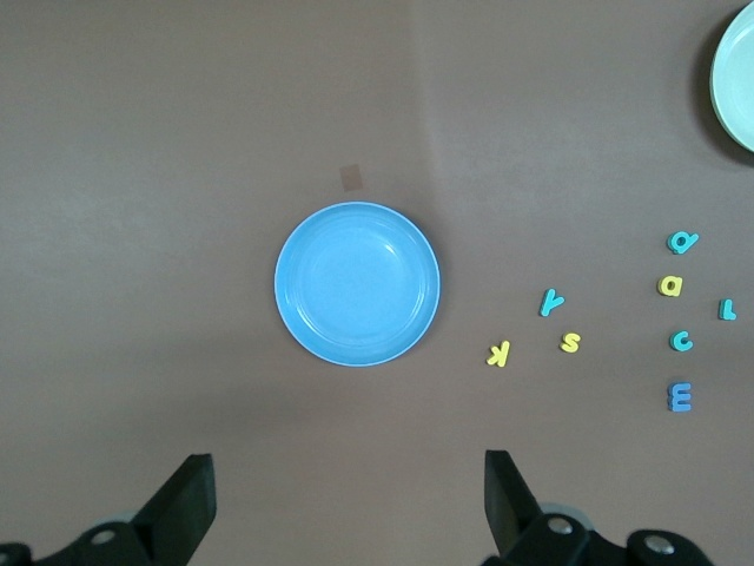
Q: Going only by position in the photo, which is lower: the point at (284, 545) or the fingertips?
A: The point at (284, 545)
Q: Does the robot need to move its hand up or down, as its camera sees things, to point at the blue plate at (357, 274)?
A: Up
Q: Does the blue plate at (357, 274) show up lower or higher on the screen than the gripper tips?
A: Higher
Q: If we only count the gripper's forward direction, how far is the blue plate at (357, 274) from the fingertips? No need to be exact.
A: Approx. 405 millimeters
